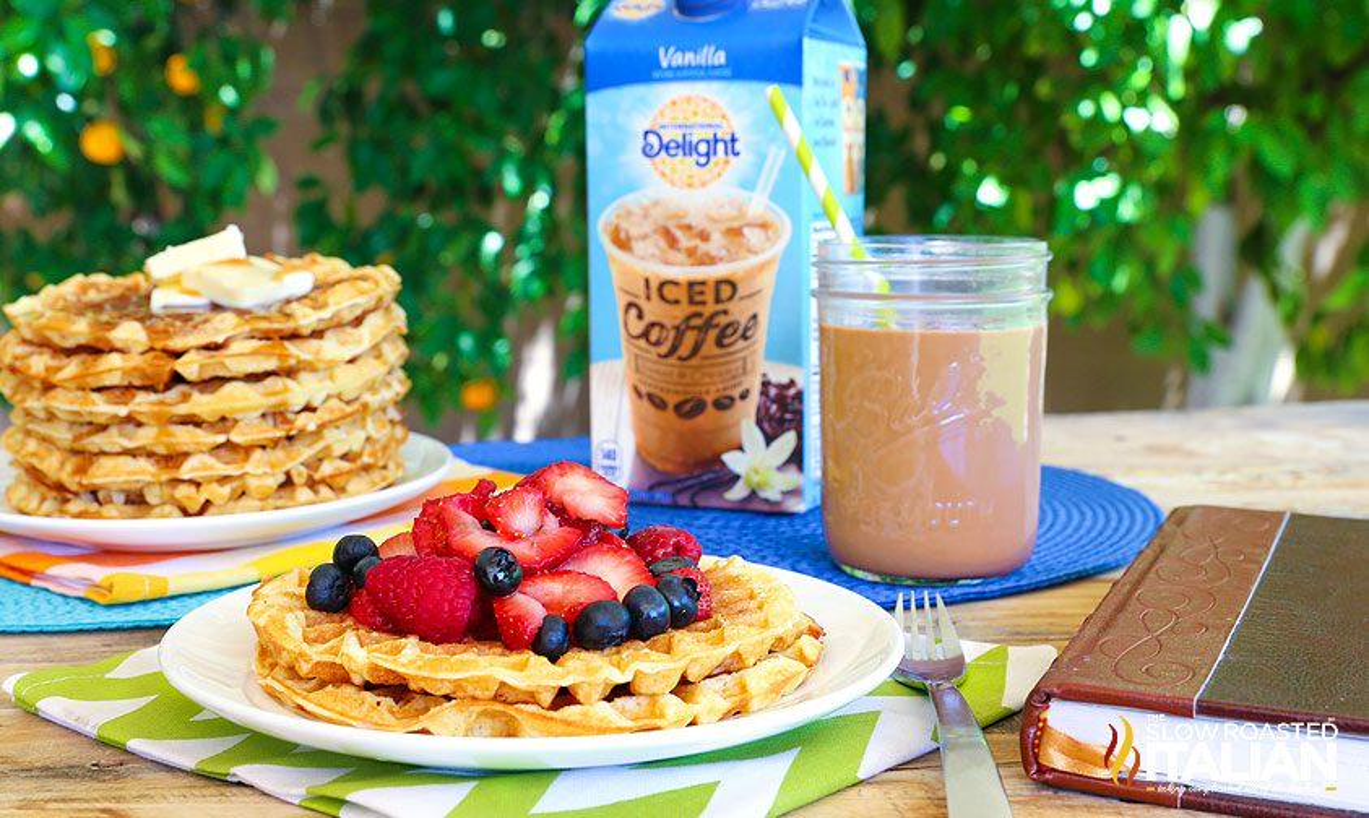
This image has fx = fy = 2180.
Of the white plate at column 236, row 692 and the mason jar at column 931, row 404, which sits deeper in the scene? The mason jar
Which one is more distant from the lens: the waffle at column 530, row 674 or the green striped straw at column 819, row 180? The green striped straw
Find out if the point at column 1082, row 586 is farther than 61 in from the camera
(yes/no) No
What's the distance to the point at column 85, row 469 from the camera position? About 32.8 in
Estimate the distance that separates the waffle at column 530, row 674 and the mason jar at column 931, row 404. About 9.7 in
please estimate depth for the point at column 135, row 526 About 31.8 in
